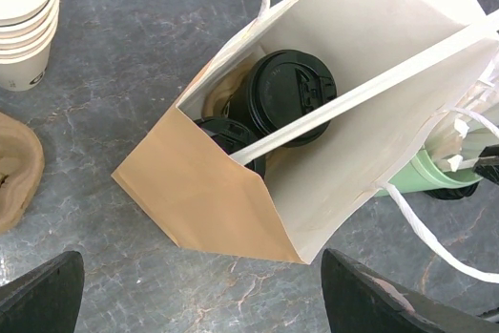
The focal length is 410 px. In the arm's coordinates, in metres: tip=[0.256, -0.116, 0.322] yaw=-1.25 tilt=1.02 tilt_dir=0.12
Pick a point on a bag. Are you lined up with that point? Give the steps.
Bag: at (400, 31)
Going straight down, the gripper lands at: (113, 255)
Gap right in the image ~ 0.188 m
Gap up in the image ~ 0.167 m
Image right, in the arm's axes = (cos(yaw), sin(yaw)) = (cos(-1.25), sin(-1.25)) = (0.315, -0.949)
Image up, in the arm's axes = (-sin(yaw), cos(yaw)) = (0.949, 0.315)
Move = gap right * image right + gap up * image up = 0.188 * (0.315, -0.949) + 0.167 * (0.949, 0.315) = (0.218, -0.126) m
New position = tip + move = (0.256, -0.116) + (0.218, -0.126) = (0.474, -0.242) m
Distance to move = sqrt(0.218**2 + (-0.126)**2) = 0.252 m
Lined up (within 0.02 m)? 0.252 >= 0.02, so no
